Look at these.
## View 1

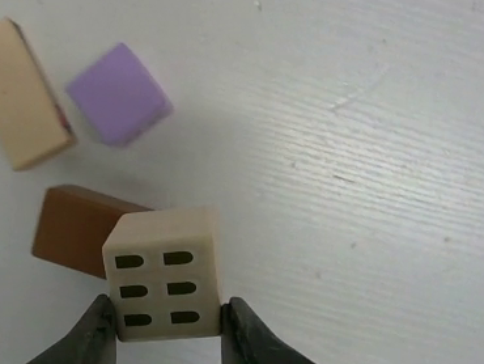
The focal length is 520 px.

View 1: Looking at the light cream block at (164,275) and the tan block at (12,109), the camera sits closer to the light cream block.
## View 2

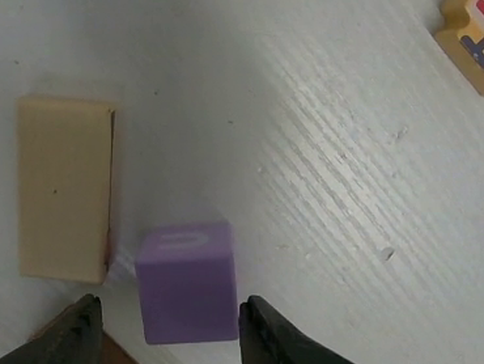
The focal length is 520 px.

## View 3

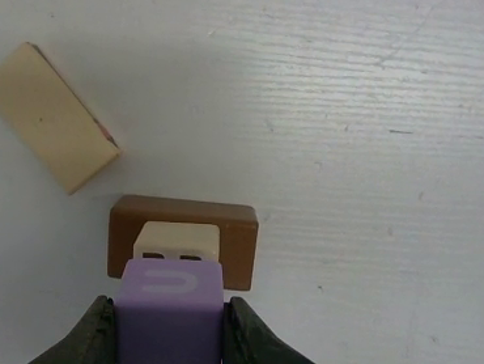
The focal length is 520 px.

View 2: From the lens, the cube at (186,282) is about 0.154 meters away.
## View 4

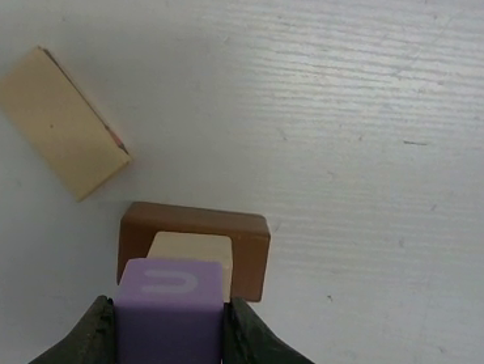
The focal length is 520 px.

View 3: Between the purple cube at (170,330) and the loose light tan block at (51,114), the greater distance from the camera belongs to the loose light tan block.
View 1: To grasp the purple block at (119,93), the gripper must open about 0.031 meters.
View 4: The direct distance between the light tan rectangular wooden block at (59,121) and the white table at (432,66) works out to 0.153 meters.
